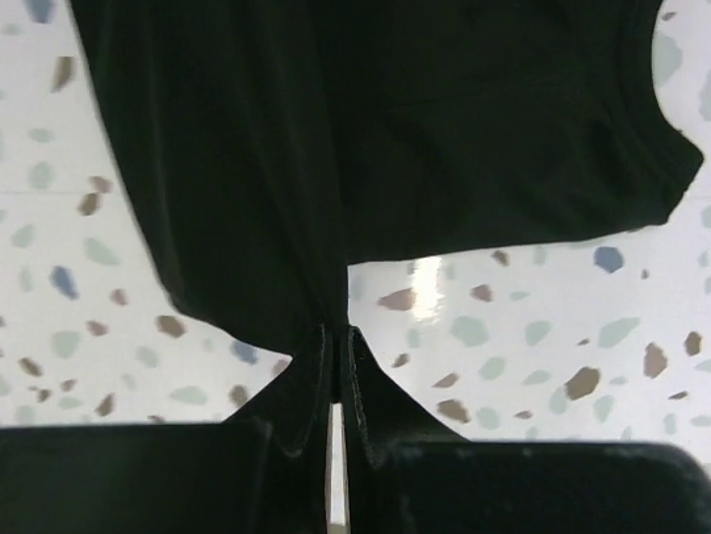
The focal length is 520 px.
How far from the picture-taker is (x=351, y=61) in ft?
0.746

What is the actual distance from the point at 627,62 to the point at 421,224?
111 millimetres

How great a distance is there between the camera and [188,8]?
218 mm

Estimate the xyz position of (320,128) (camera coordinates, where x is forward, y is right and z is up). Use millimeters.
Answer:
(234, -16, 62)

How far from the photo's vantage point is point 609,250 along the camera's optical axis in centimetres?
25.6

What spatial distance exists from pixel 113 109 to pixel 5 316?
137 mm

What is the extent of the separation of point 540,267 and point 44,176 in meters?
0.252

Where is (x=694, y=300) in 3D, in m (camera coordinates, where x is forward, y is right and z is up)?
(0.263, 0.171, -0.017)

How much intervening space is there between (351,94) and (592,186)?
117 millimetres

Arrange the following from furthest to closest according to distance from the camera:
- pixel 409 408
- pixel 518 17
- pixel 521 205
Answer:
pixel 521 205
pixel 518 17
pixel 409 408

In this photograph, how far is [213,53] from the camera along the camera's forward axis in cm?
22.3

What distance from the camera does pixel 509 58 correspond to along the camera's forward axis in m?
0.227

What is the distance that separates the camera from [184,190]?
23.4cm

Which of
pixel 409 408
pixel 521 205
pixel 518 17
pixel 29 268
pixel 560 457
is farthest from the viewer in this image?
pixel 29 268

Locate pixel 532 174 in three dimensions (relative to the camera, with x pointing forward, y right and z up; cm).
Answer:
(23.9, 8.1, 4.2)

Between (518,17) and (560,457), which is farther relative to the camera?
(518,17)

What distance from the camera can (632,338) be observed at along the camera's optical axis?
271 millimetres

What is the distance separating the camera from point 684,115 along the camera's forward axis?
0.768ft

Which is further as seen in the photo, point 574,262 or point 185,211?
point 574,262

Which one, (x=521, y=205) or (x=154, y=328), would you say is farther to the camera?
(x=154, y=328)

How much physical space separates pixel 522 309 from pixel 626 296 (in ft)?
0.170

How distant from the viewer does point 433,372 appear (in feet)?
0.925

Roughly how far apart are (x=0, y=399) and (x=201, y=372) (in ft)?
0.417
